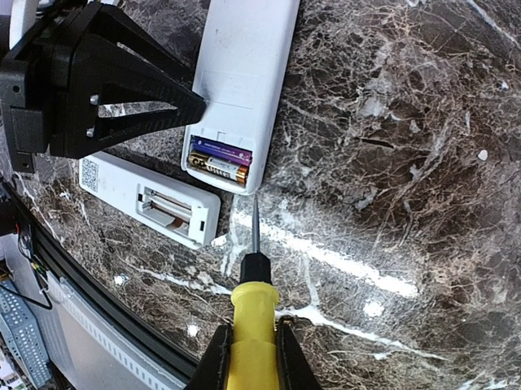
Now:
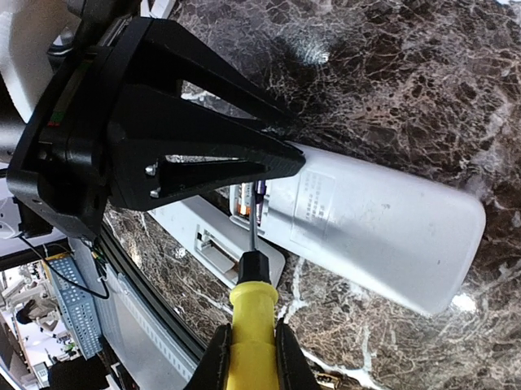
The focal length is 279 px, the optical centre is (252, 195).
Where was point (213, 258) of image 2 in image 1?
[155, 216]
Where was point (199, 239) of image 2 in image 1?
[140, 200]
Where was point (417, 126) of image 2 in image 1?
[318, 69]
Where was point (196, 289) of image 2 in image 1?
[139, 266]
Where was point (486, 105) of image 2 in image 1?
[371, 45]
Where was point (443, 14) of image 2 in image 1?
out of view
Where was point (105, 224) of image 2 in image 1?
[44, 227]
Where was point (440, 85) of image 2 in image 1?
[333, 37]
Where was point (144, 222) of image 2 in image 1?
[84, 211]
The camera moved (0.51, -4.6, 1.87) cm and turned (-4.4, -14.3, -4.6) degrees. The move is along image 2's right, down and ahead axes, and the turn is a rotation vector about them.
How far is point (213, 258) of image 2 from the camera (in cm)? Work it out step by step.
In image 1: (155, 216)
Lens distortion: small
Corrected for the turn = (155, 216) rotated by (4.4, 14.3, 4.6) degrees = (228, 189)
Disparity in y = 189 − 258 = -69 px
Pixels from centre = 189 − 195 = -6 px
Depth = (focal length × move down − pixels from centre × move ahead) ÷ disparity = (279 × (-4.6) − (-6) × 1.87) ÷ (-69) = (-1283.4 − (-11.22)) ÷ (-69) = -1272.18 ÷ (-69) = 18.4 cm
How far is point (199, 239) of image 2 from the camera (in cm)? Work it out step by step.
In image 1: (140, 200)
Lens distortion: too large to triangulate
Depth by eye ≈ 18.9 cm
